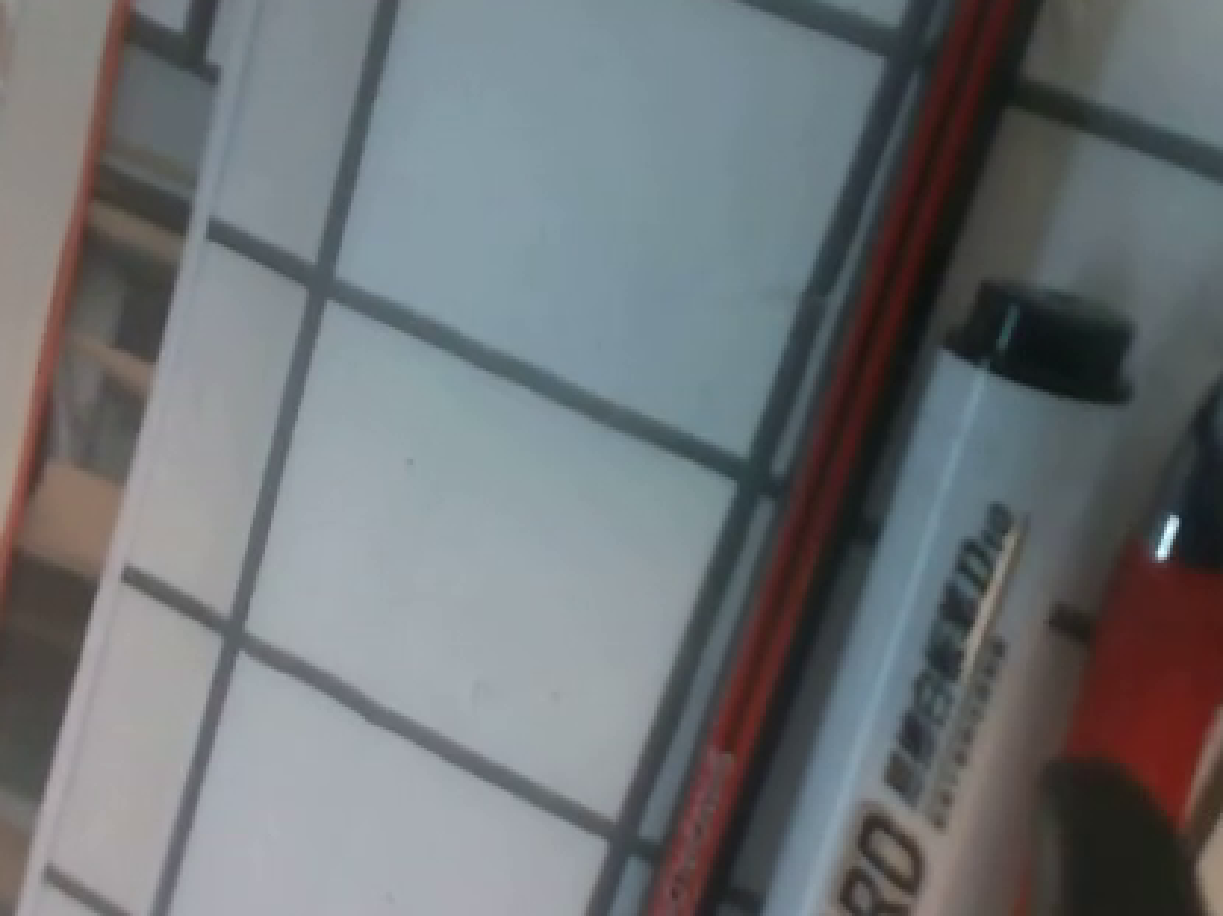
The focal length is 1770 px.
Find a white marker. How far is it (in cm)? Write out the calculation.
Pixel: (1009, 437)
Opposite edges: (816, 747), (974, 796)
Apparent size = sqrt((974 - 816)^2 + (796 - 747)^2) = 165 px
Actual size ≈ 1.4 cm
Distance = focal length * actual size / apparent size = 1770 * 1.4 / 165 = 15.0 cm
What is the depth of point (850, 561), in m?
0.16
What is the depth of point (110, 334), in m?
0.19
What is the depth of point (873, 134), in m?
0.15
